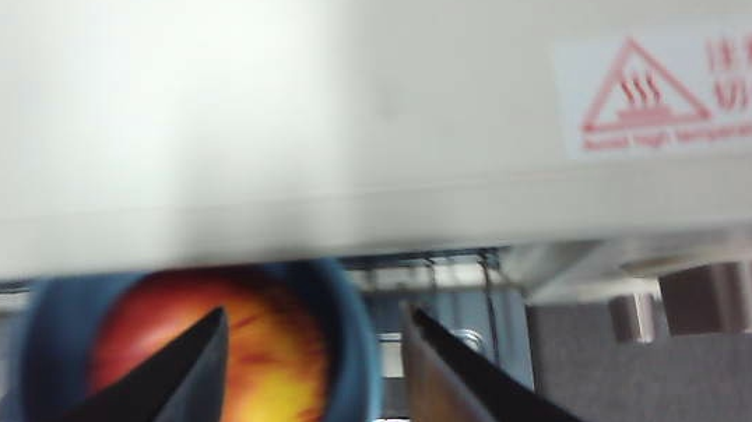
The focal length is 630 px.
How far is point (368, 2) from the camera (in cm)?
12.4
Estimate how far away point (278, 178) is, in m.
0.123
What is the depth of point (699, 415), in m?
0.282
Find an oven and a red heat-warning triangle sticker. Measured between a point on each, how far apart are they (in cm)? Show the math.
Oven: pixel (211, 51), depth ~ 13.0 cm
Red heat-warning triangle sticker: pixel (653, 90), depth ~ 11.1 cm
Difference across the image ~ 8.2 cm
Depth difference = 13.0 - 11.1 = 1.9 cm
Distance = sqrt(difference across the image**2 + depth difference**2) = sqrt(8.2**2 + 1.9**2) = 8.4 cm
